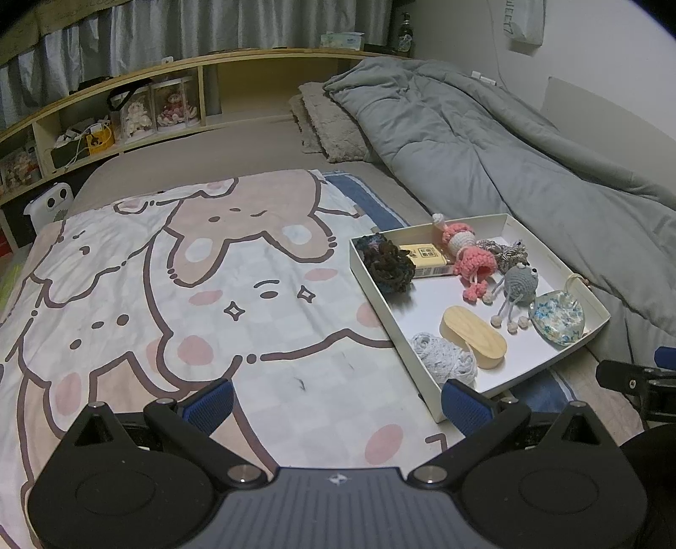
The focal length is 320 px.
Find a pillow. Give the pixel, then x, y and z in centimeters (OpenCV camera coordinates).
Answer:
(330,127), at (-2.3, -53.3, 81.7)

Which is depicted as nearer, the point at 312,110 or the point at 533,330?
the point at 533,330

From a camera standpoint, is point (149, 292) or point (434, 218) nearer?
point (149, 292)

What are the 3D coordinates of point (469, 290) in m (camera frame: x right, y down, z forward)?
(0.181, -0.025, 0.408)

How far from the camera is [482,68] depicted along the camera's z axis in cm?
89.1

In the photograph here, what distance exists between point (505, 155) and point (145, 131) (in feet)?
4.009

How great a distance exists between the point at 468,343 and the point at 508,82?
111.5cm

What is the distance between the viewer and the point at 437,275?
0.446 meters

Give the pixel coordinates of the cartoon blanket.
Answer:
(169, 296)

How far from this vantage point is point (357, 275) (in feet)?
1.435

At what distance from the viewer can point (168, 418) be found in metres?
0.080

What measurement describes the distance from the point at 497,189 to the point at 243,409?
578 mm

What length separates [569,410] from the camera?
75mm

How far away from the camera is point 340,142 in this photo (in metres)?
0.813

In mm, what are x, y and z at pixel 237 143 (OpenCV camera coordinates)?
(-324, -532, 878)

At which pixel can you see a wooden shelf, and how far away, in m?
[127,114], 0.826 m

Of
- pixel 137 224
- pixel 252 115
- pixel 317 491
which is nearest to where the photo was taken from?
pixel 317 491

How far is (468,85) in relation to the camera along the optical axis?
72.2 cm

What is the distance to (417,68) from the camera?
0.836 meters

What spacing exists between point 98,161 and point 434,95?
122.8 cm
